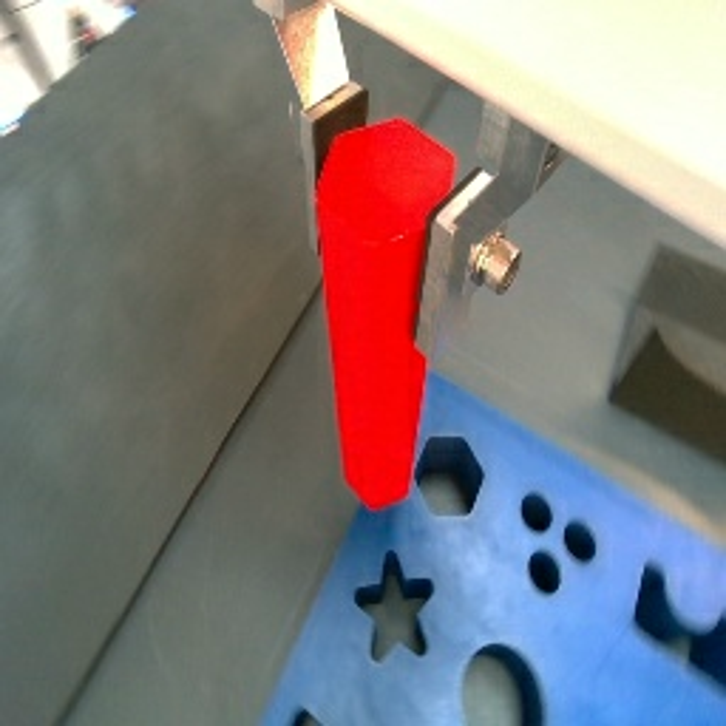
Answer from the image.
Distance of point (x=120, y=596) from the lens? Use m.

About 0.306 m from the camera.

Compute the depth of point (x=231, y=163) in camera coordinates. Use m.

Depth: 0.357 m.

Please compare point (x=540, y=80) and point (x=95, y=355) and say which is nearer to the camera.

Point (x=540, y=80) sits closer.

